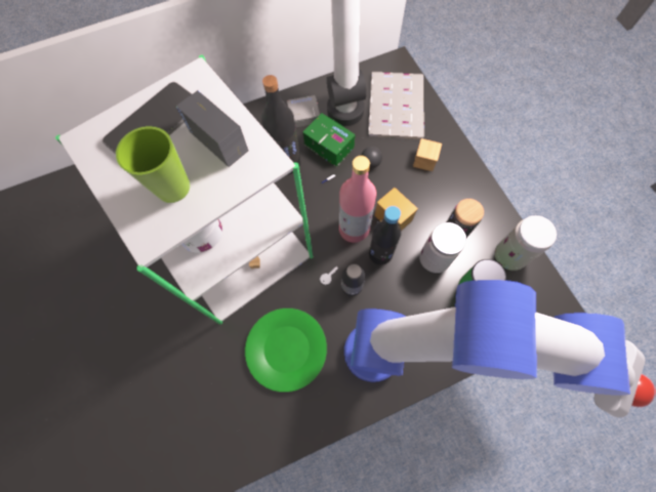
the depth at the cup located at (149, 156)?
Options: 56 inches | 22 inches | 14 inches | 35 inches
22 inches
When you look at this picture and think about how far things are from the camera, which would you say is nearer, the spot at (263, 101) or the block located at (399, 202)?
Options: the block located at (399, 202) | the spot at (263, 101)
the block located at (399, 202)
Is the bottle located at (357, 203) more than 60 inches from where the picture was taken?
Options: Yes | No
No
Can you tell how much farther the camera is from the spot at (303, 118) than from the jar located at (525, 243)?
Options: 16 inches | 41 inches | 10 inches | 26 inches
10 inches
